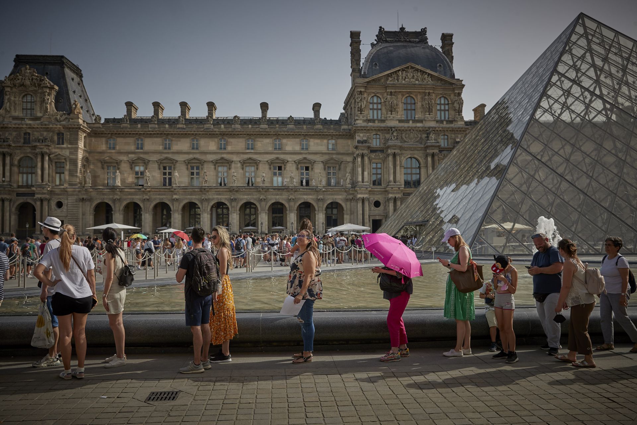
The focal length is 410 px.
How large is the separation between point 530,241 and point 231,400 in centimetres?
1377

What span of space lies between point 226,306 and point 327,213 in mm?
38519

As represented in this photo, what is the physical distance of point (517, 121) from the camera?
716 inches

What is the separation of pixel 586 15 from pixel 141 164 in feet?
124

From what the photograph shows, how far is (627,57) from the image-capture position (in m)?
20.0

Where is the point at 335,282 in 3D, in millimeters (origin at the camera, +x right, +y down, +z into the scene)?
(445, 1845, 10992)

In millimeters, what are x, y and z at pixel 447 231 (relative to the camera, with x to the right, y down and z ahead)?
(1441, 210, 4629)

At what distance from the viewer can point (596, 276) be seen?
15.0 feet

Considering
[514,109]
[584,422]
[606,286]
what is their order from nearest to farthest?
[584,422] → [606,286] → [514,109]

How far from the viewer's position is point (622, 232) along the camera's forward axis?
14375 millimetres

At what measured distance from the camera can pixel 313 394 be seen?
3752 mm

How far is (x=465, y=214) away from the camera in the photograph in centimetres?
1673

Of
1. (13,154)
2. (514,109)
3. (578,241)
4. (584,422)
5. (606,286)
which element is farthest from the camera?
(13,154)

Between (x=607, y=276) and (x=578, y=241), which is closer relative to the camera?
(x=607, y=276)

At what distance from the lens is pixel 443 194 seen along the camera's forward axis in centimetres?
2069

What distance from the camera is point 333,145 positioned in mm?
42312

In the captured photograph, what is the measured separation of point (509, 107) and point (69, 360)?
22065 millimetres

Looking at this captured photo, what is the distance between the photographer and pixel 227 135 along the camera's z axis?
1651 inches

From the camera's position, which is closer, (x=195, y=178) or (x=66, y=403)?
(x=66, y=403)

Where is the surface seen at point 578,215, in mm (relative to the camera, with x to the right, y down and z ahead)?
(9248, 100, 14711)

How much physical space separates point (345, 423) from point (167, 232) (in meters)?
26.3

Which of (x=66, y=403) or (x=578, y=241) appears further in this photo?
(x=578, y=241)

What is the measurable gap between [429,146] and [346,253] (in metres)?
21.9
